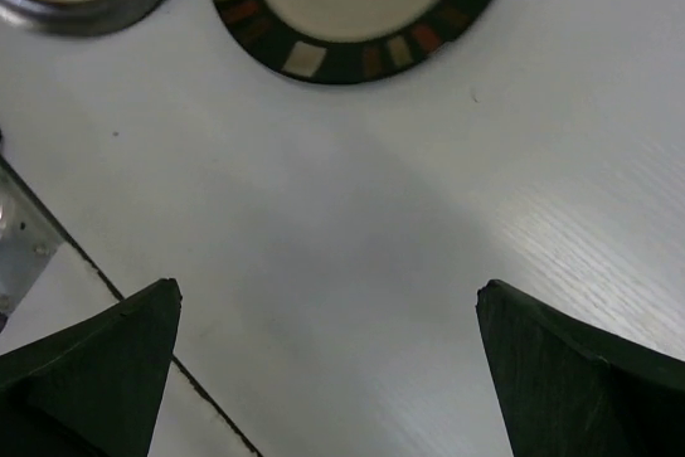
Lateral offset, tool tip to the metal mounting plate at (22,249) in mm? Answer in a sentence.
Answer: The left/right displacement of the metal mounting plate relative to the tool tip is 261 millimeters left.
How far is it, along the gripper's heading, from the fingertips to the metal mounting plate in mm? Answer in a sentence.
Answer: The approach depth from the fingertips to the metal mounting plate is about 172 millimeters.
